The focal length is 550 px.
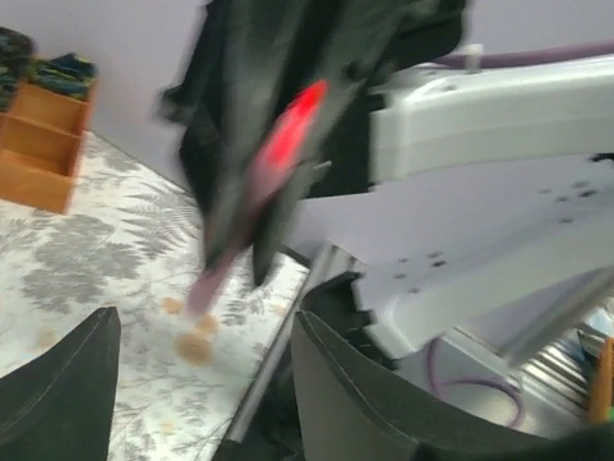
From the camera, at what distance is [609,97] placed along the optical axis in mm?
334

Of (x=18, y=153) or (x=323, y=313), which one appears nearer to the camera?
(x=323, y=313)

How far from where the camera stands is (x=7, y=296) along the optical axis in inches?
18.01

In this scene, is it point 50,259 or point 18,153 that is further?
point 18,153

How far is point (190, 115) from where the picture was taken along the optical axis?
0.22 metres

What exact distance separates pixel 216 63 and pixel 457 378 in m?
0.60

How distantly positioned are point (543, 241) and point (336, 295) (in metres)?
0.15

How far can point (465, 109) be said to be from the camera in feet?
1.07

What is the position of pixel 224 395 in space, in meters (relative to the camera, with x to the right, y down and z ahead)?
(-0.078, 0.154, 0.504)

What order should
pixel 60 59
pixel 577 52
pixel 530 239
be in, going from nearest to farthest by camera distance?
pixel 577 52, pixel 530 239, pixel 60 59

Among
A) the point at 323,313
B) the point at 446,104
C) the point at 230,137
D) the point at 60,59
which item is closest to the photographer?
the point at 230,137

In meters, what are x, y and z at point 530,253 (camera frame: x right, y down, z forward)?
(0.149, 0.016, 0.401)

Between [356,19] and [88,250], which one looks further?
[88,250]

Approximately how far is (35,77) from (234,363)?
0.44 metres

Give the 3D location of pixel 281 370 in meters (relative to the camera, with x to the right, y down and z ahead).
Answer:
(-0.027, 0.141, 0.549)

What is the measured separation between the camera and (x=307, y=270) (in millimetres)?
728

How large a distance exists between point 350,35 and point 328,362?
13.0cm

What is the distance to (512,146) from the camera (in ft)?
1.13

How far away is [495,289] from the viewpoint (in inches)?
16.40

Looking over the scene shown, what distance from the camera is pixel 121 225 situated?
0.61m

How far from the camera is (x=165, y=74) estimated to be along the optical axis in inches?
29.38

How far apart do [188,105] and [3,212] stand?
0.41 m

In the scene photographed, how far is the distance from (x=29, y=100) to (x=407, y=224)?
0.52 metres
